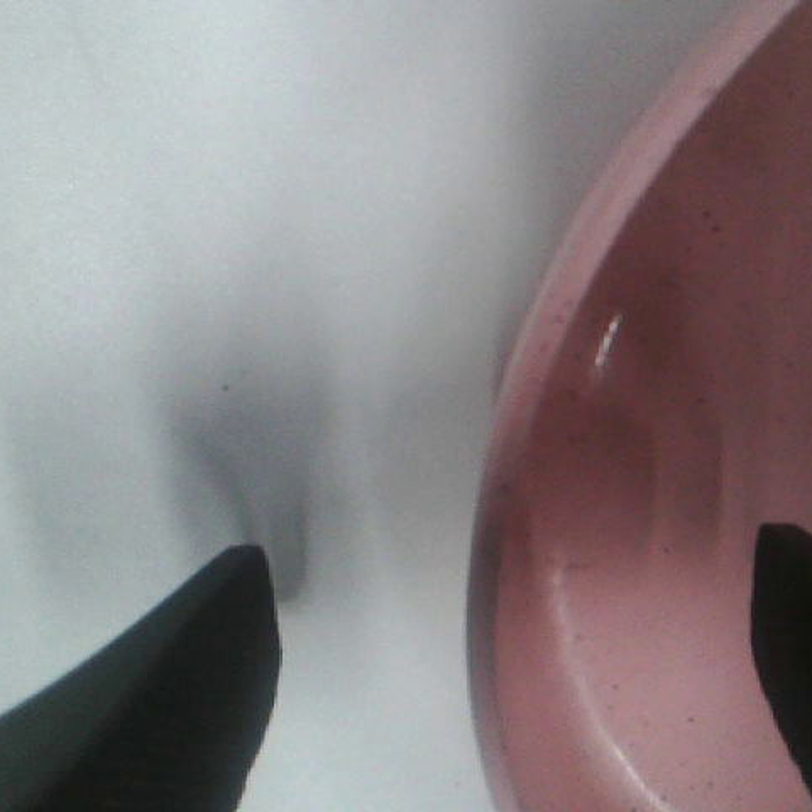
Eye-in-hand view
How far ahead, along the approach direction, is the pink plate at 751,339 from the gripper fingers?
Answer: About 0.6 in, forward only.
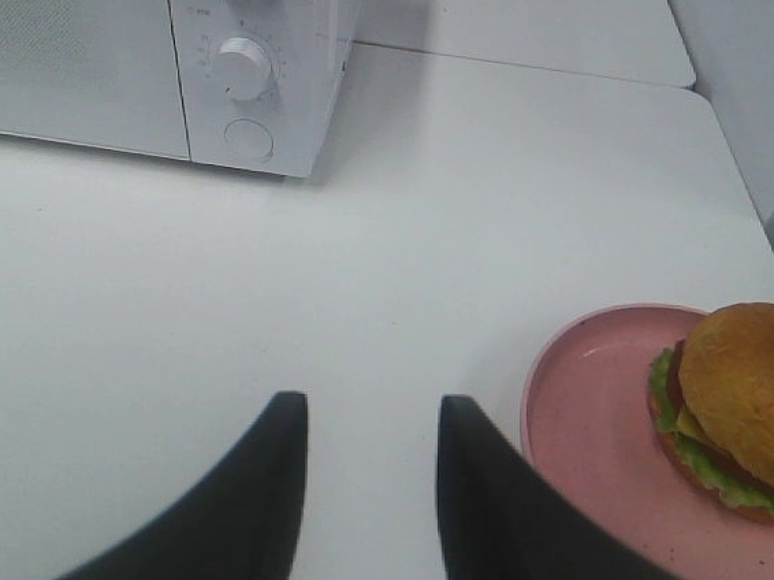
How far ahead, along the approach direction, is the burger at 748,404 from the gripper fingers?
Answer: About 6.8 in, forward only.
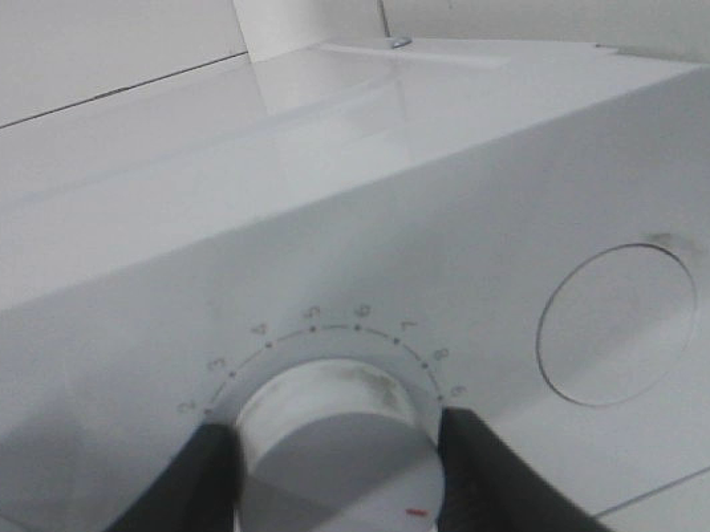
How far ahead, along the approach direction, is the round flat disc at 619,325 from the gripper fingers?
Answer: About 0.8 in, forward only.
